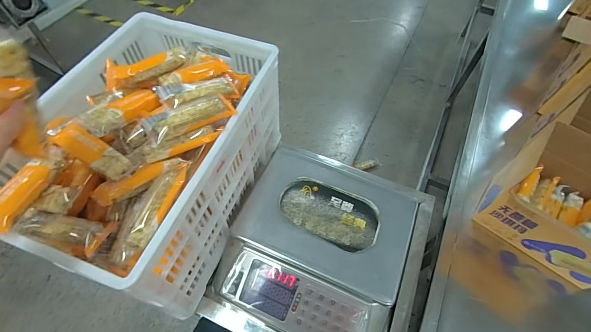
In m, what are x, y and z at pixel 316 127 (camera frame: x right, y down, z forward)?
(0.099, -0.184, 1.479)

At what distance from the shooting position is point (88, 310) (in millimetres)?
1063

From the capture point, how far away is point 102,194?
0.402m

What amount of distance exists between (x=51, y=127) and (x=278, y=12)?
68.34 inches

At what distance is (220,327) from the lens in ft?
1.936

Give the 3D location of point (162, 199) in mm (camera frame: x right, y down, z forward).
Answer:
(-175, 43, 409)

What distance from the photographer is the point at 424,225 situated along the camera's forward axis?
68.4 centimetres

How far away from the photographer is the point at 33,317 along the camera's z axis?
3.386ft

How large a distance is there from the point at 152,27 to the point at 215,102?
0.986 feet

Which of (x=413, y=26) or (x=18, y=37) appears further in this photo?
(x=413, y=26)

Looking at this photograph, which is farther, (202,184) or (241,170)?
(241,170)

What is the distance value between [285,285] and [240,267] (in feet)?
0.305

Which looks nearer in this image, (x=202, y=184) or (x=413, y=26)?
(x=202, y=184)

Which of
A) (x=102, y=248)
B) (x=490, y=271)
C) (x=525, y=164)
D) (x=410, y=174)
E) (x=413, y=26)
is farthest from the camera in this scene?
(x=413, y=26)

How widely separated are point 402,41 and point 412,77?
34.6cm

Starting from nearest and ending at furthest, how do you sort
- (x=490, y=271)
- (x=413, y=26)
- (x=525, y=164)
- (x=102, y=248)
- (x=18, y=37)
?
(x=102, y=248), (x=525, y=164), (x=490, y=271), (x=18, y=37), (x=413, y=26)

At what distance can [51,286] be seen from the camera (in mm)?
1085

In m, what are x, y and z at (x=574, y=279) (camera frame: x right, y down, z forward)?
(0.516, 0.210, 0.578)

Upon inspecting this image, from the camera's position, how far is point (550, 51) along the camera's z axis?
1.064 metres

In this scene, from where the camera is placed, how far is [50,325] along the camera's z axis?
1.030 meters

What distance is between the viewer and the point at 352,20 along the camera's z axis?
6.113 ft

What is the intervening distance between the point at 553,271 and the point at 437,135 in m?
0.771

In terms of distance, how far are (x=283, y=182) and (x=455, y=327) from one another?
0.408 metres
